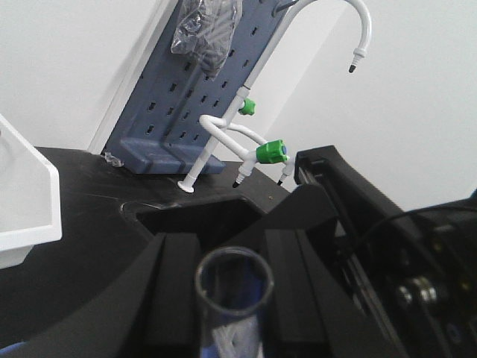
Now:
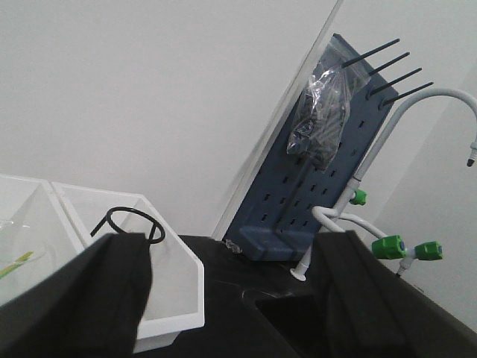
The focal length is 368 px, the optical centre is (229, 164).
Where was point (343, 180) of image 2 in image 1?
[235, 91]
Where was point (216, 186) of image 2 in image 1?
[89, 90]
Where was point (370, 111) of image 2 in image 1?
[263, 17]
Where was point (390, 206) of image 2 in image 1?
[279, 122]
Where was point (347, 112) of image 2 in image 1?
[239, 13]
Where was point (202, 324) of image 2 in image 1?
[58, 237]
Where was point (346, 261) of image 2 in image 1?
on the gripper
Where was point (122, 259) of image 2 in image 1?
on the gripper
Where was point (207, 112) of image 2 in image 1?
out of view
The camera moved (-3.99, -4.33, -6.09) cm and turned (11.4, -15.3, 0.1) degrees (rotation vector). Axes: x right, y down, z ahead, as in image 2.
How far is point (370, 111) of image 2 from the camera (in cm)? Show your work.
In image 1: (263, 17)
Lens distortion: small
Corrected for the turn = (263, 17) rotated by (-11.4, 15.3, -0.1) degrees = (362, 91)
Shift in y = 91 − 111 = -20 px
Pixels from centre = 91 − 164 = -73 px
Depth = (focal length × move down − pixels from centre × move ahead) ÷ shift = (368 × (-4.33) − (-73) × (-6.09)) ÷ (-20) = (-1593.44 − 444.57) ÷ (-20) = -2038.01 ÷ (-20) = 101.9 cm
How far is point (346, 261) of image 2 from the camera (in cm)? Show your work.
In image 1: it moves with the camera, so can't triangulate
Depth ≈ 9.9 cm
